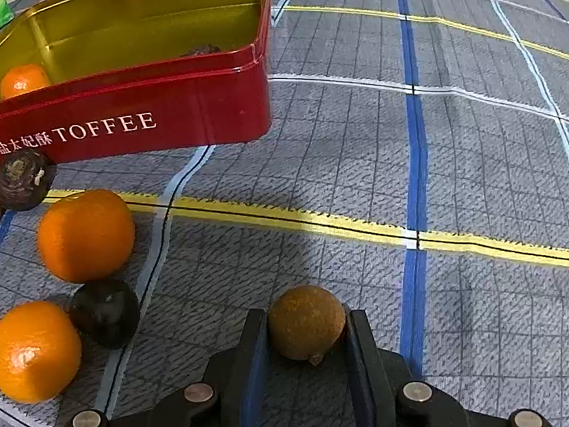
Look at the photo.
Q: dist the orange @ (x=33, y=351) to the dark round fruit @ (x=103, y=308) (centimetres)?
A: Roughly 3.1 centimetres.
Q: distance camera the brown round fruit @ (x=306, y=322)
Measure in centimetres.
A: The camera is 11.1 centimetres from the brown round fruit @ (x=306, y=322).
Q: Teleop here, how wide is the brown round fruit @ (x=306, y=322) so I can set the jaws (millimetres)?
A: I'd put it at 23 millimetres.
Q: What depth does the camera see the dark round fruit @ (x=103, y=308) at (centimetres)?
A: It's roughly 11.4 centimetres from the lens.
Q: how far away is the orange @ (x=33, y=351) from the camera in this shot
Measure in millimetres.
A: It's about 95 millimetres away.
